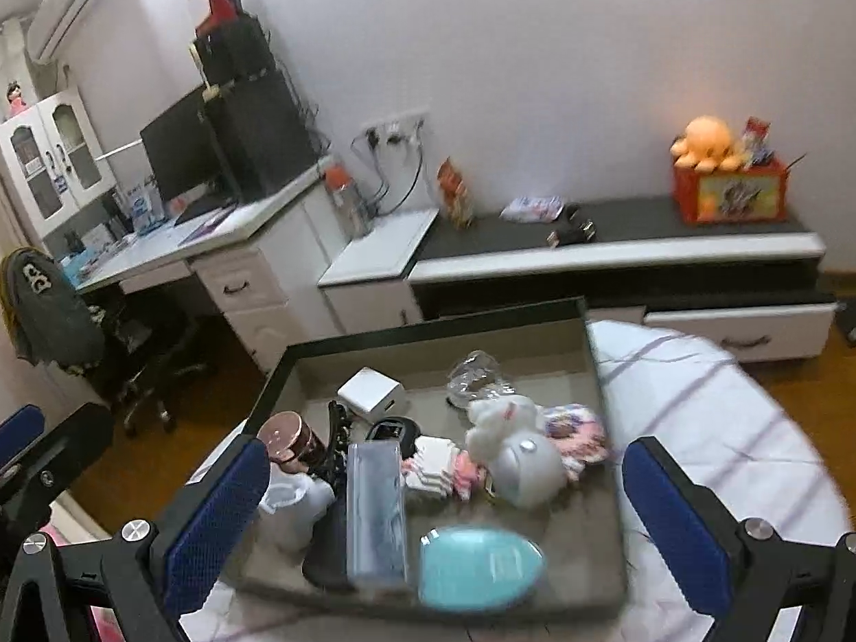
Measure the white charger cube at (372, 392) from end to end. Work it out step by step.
Actual size ~ 4.2 cm
Endpoints: (354, 411), (389, 377)
Size in the image = sqrt((389 - 354)**2 + (411 - 377)**2) = 49 px
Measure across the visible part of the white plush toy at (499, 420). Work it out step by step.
Actual size ~ 4.7 cm
Endpoints: (465, 442), (531, 400)
Size in the image = sqrt((531 - 465)**2 + (442 - 400)**2) = 78 px
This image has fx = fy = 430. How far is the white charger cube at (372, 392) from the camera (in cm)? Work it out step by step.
Depth = focal length * actual size / size in the image = 430 * 4.2 / 49 = 36.9 cm
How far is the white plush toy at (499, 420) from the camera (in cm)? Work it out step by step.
Depth = focal length * actual size / size in the image = 430 * 4.7 / 78 = 25.9 cm
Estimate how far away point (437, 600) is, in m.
0.192
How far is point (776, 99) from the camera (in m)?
0.853
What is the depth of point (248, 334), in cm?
129.0
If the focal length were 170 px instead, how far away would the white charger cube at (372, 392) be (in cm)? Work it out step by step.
Depth = focal length * actual size / size in the image = 170 * 4.2 / 49 = 14.6 cm
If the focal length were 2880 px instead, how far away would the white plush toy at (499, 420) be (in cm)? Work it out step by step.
Depth = focal length * actual size / size in the image = 2880 * 4.7 / 78 = 173.5 cm
